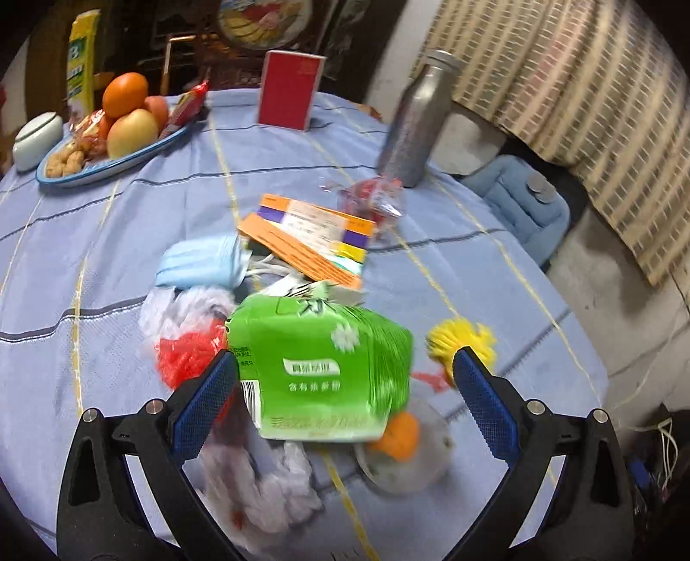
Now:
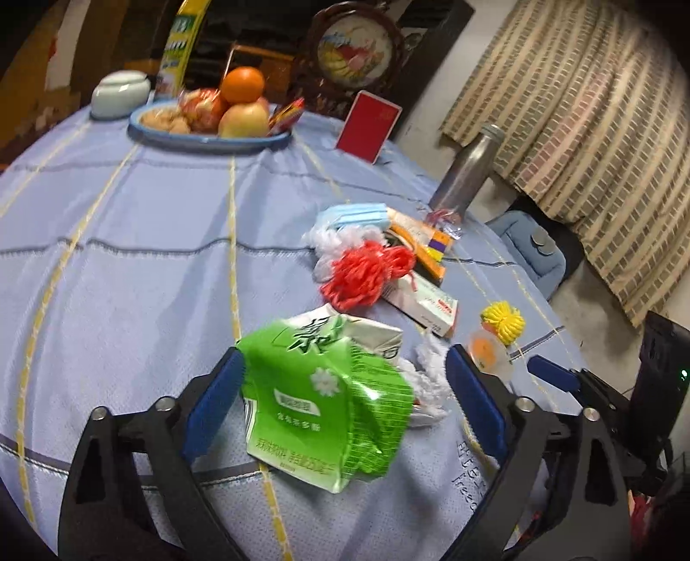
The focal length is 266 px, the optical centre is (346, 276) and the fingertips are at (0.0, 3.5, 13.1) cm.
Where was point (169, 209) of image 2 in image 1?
[45, 278]
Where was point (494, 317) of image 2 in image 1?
[444, 346]
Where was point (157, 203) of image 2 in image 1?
[38, 273]
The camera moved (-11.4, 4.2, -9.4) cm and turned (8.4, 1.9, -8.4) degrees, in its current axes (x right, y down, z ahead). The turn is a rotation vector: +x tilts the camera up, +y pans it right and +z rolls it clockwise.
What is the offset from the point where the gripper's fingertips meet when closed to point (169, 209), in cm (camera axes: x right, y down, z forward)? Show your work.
Same point in image 1: (45, 278)
Lens distortion: too large to triangulate
Estimated depth ≈ 20.8 cm
Right of the camera ≈ -16.9 cm
Down from the camera ≈ -6.5 cm
Offset = (right, down, depth) - fingertips = (-16.9, -6.5, 20.8) - (0.0, 3.5, 13.1) = (-16.9, -10.0, 7.7) cm
Would the fingertips close on that exact spot? no
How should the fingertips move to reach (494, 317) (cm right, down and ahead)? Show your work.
Same point in image 1: (444, 346)
Lens distortion: large, but it mostly cancels out here
Without the rotation = (444, 346) rotated by (-8.4, -1.9, 8.4) degrees = (425, 402)
Parallax in y = 402 - 317 = 85 px
Pixels from centre = 402 - 276 = 126 px
Depth = (focal length · move down - pixels from centre · move ahead) / parallax = (266 · 4.2 - 126 · (-9.4)) / 85 = (1117.2 - (-1184.4)) / 85 = 2301.6 / 85 = 27.1 cm
Right of the camera ≈ 17.2 cm
Down from the camera ≈ 4.7 cm
Offset = (right, down, depth) - fingertips = (17.2, 4.7, 27.1) - (0.0, 3.5, 13.1) = (17.2, 1.2, 14.0) cm
Would the fingertips close on that exact spot? no
